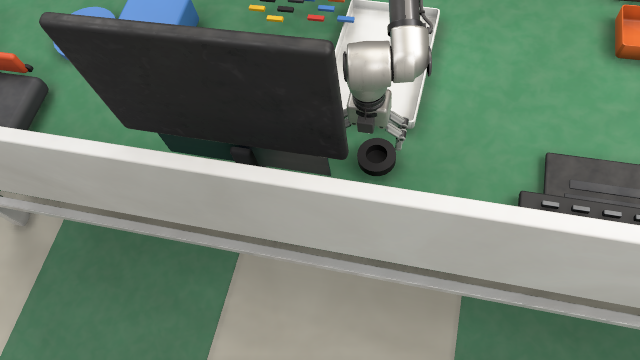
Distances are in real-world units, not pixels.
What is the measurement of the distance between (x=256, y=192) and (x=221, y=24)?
775mm

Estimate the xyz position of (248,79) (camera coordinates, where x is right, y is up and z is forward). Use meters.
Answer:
(-0.113, 0.159, 0.833)

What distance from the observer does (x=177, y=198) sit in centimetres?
102.3

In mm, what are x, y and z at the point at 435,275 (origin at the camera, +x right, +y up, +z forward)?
(414, -342, 1893)

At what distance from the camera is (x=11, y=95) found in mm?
1392

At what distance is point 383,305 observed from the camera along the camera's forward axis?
1.867 m

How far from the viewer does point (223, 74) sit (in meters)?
0.837

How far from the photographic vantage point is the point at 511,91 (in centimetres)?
128.7

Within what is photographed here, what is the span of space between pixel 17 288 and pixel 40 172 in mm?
1245

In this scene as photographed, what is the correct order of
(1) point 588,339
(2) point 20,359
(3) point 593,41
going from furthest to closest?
(2) point 20,359 > (1) point 588,339 > (3) point 593,41

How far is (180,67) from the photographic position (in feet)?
2.778

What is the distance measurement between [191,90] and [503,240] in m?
0.573

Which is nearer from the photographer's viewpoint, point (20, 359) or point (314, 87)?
point (314, 87)

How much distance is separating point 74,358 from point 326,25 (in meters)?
1.473

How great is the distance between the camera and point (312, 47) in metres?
0.739

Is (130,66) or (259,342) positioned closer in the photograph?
(130,66)

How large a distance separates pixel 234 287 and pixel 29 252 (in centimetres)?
87.6

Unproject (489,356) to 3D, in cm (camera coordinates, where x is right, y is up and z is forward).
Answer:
(56.0, -58.4, 174.6)

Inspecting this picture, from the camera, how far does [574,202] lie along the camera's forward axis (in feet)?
3.642

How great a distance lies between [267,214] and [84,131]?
683mm

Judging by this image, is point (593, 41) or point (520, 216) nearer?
point (520, 216)

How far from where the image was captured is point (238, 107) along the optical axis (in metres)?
0.918

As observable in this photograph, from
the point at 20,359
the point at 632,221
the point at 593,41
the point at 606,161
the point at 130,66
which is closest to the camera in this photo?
the point at 130,66
